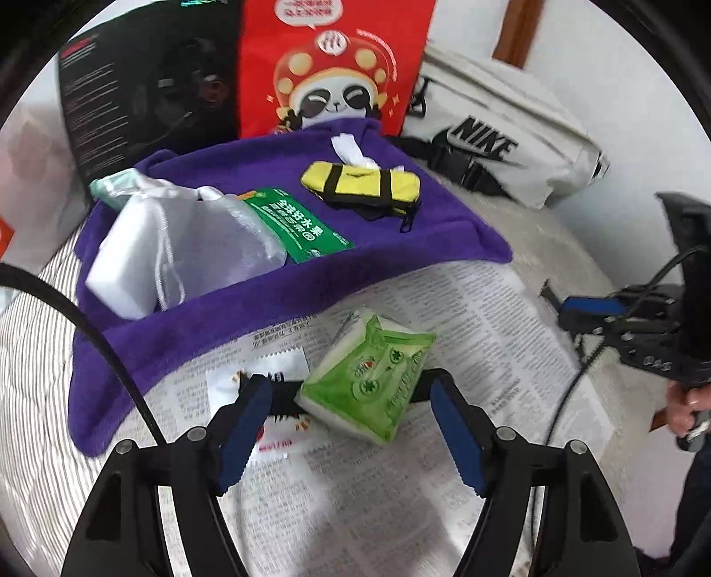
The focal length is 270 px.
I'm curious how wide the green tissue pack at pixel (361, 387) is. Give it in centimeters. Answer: Roughly 5.0 cm.
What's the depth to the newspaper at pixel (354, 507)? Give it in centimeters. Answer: 12.0 cm from the camera.
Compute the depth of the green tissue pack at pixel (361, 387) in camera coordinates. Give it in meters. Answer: Roughly 0.129 m.
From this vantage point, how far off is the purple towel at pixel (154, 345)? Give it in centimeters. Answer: About 12.8 cm.
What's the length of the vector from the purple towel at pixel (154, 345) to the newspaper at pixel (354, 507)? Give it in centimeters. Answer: About 14.6 cm apart.
